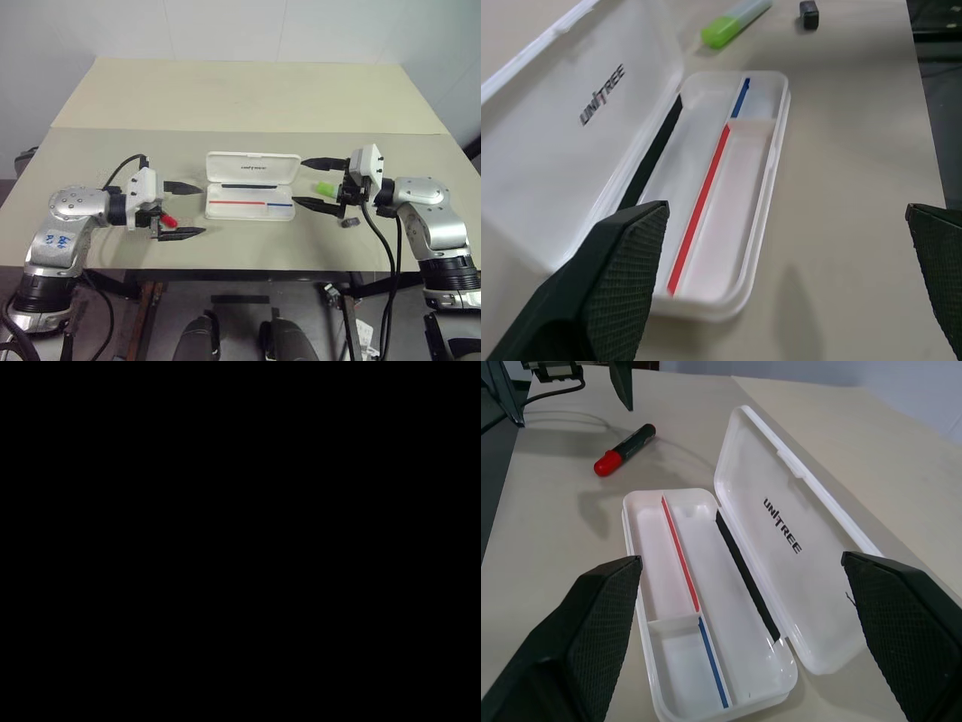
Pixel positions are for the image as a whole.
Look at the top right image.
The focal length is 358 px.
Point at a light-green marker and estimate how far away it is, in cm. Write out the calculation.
Position in the image: (736, 16)
Opposite edges: (730, 8), (745, 28)
Size in pixels = sqrt((745 - 730)^2 + (28 - 8)^2) = 25 px
Actual size ≈ 2.5 cm
Depth = focal length * actual size / size in pixels = 358 * 2.5 / 25 = 35.8 cm
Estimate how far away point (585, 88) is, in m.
0.183
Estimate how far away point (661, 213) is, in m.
0.099
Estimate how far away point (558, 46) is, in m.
0.160
